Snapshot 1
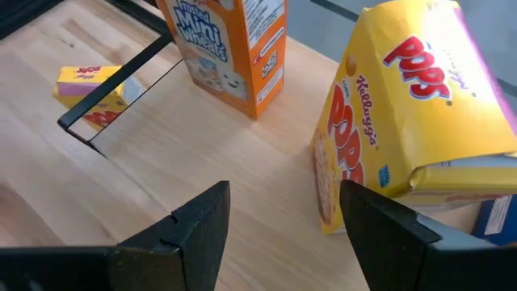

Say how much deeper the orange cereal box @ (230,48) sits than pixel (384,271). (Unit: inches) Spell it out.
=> Three inches.
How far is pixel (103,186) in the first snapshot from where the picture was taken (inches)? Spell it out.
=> Fourteen inches.
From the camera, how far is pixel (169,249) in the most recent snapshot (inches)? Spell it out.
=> Two inches.
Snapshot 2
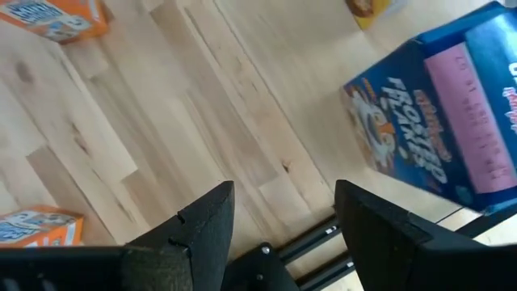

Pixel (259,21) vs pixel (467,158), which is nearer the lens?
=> Pixel (467,158).
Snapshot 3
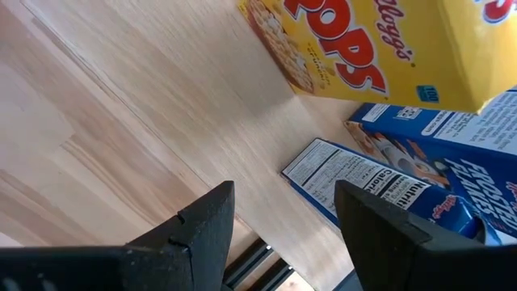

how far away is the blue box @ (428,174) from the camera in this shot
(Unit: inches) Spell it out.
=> Six inches.
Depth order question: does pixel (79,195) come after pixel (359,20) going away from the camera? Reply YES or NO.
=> YES.
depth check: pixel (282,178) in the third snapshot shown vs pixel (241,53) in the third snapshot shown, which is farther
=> Pixel (282,178) in the third snapshot shown.
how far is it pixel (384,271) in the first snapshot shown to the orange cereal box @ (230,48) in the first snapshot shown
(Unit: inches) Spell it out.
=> Five inches.
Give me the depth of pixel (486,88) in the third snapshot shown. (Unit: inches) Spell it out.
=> Three inches.
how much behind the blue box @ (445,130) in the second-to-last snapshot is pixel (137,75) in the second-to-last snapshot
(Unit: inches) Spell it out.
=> Ten inches.
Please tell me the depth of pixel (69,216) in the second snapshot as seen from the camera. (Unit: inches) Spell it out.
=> Fourteen inches.
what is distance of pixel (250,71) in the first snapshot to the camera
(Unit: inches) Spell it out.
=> Six inches.
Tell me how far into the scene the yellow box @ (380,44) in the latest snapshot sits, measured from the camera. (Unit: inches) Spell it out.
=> Four inches.
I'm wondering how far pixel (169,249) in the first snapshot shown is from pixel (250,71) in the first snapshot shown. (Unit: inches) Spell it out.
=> Five inches.
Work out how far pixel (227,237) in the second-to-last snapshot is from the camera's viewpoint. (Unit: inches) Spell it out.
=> Four inches.
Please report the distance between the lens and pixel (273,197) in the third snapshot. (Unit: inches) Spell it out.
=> Eight inches.
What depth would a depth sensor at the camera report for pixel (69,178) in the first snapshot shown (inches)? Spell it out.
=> Fourteen inches.
